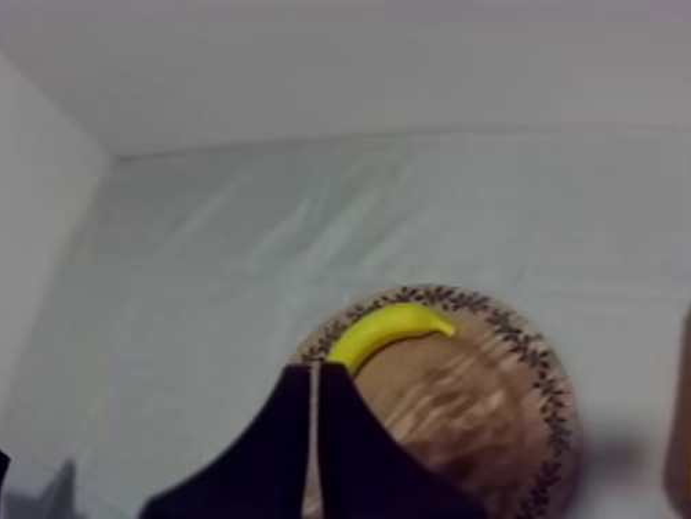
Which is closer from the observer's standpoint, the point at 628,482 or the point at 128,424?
the point at 628,482

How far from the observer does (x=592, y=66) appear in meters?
0.493

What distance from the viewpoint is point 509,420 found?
44.3 cm

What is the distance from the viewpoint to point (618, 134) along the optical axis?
54.2 centimetres

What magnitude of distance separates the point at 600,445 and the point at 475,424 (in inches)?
4.56

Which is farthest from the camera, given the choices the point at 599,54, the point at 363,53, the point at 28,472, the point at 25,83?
the point at 25,83

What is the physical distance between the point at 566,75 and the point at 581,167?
0.102 meters

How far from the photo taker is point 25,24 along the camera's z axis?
0.646 m

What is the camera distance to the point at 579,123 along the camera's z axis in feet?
1.851

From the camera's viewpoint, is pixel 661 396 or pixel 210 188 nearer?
pixel 661 396

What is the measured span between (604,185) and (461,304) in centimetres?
20.4

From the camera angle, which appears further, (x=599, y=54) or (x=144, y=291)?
(x=144, y=291)

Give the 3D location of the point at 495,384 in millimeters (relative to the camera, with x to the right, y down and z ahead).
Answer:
(137, 113, 465)

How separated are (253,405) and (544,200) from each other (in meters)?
0.381

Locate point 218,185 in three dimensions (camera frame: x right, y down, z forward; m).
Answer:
(-0.184, -0.108, 0.762)

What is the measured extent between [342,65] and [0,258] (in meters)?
0.644

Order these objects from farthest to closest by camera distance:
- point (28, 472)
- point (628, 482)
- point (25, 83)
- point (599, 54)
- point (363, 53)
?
point (25, 83), point (28, 472), point (363, 53), point (599, 54), point (628, 482)

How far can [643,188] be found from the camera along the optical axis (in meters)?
0.498

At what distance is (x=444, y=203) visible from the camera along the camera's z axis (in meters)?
0.589

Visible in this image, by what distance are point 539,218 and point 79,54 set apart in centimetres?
67.3

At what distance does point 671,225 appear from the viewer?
1.533 feet

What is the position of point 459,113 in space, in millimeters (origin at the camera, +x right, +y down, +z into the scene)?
(137, -174, 616)

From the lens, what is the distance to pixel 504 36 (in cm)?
49.9
